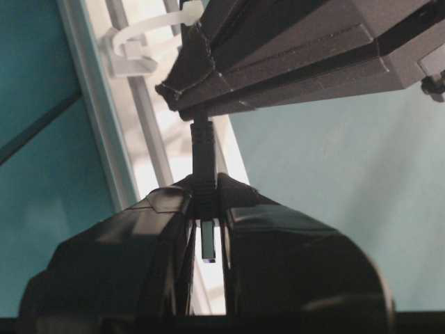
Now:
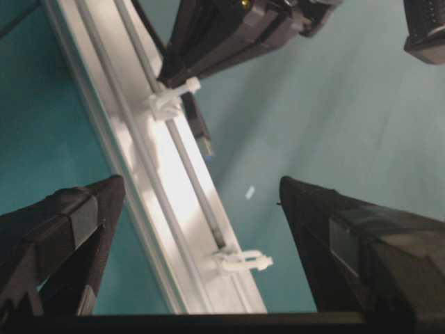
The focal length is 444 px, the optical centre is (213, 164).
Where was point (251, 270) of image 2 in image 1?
out of view
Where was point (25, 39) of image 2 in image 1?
[46, 152]
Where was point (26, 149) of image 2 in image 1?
out of view
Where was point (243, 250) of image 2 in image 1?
out of view
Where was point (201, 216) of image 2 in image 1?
out of view
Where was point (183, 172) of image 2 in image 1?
out of view
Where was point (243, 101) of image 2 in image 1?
[346, 234]
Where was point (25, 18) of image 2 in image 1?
[50, 117]
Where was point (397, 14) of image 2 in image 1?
out of view
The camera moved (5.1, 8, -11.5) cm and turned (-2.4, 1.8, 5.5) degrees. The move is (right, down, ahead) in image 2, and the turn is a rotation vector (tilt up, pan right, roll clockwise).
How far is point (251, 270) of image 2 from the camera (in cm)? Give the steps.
In image 1: out of view, so can't triangulate
Estimated depth ≈ 35.6 cm
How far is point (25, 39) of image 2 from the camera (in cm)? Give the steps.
In image 1: (46, 152)
Lens distortion: small
Without the rotation = (46, 152) rotated by (2.4, -1.8, -5.5) degrees = (28, 150)
Disparity in y = 150 − 39 = 111 px
Pixels from centre = 150 − 164 = -14 px
Depth = (focal length × move down − pixels from centre × move ahead) / disparity = (444 × 8 − (-14) × (-11.5)) / 111 = (3552 − 161) / 111 = 3391 / 111 = 30.5 cm
